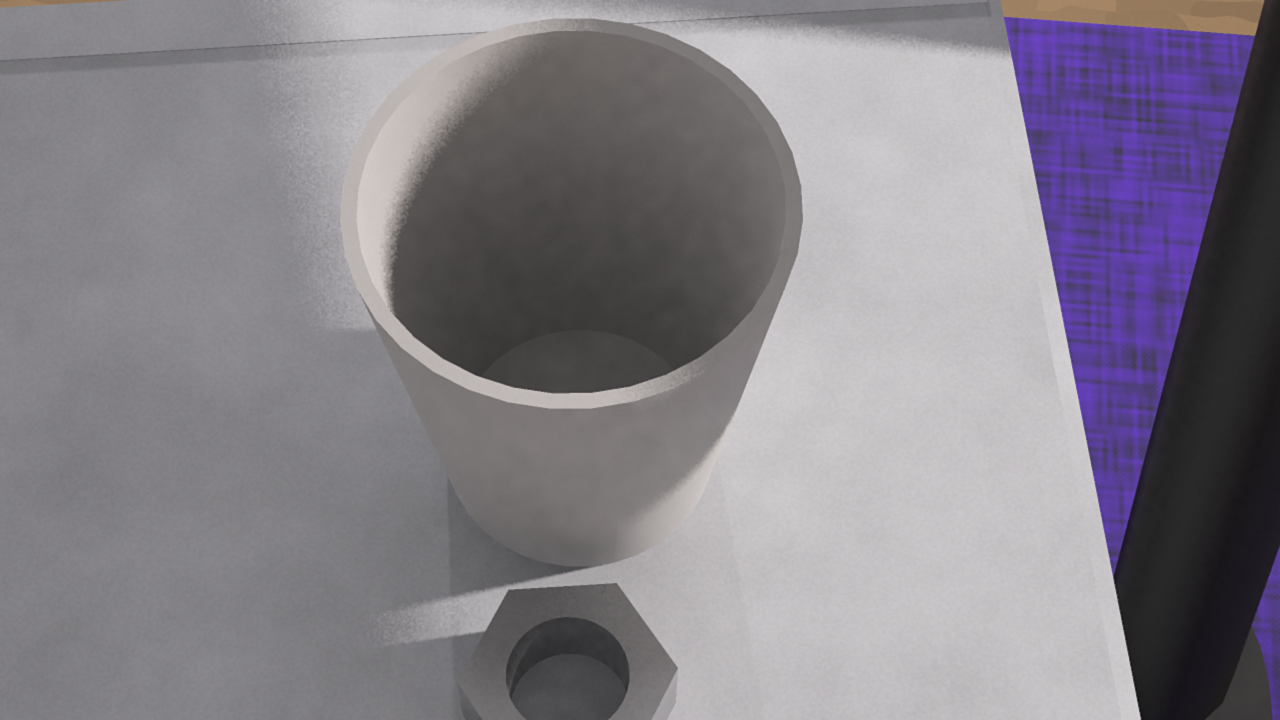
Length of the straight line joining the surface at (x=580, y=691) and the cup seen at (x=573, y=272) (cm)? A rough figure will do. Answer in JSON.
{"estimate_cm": 9}
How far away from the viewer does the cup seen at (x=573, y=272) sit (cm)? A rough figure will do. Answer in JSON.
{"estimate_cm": 49}
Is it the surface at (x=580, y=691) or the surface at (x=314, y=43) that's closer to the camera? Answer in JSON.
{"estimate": "surface at (x=580, y=691)"}
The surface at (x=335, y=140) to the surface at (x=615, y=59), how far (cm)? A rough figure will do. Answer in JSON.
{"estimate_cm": 12}
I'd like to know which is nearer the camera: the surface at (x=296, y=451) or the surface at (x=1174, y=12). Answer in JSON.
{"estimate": "surface at (x=296, y=451)"}
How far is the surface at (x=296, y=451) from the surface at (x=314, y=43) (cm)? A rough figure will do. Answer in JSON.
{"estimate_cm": 11}
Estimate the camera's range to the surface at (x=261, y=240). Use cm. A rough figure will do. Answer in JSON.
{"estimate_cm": 52}
